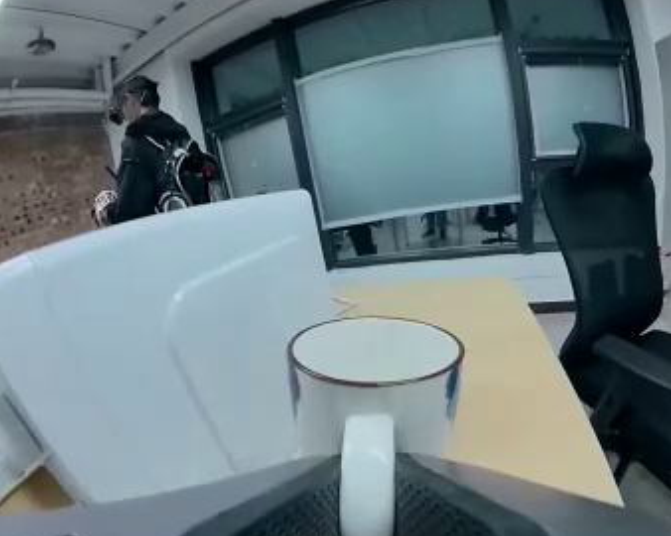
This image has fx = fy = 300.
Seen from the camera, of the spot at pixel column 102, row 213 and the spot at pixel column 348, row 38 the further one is the spot at pixel column 348, row 38.
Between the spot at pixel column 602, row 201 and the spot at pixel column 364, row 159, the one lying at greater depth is the spot at pixel column 364, row 159.
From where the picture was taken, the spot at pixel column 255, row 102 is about 8.7 feet away.
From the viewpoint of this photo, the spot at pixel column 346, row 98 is 7.8 feet away.
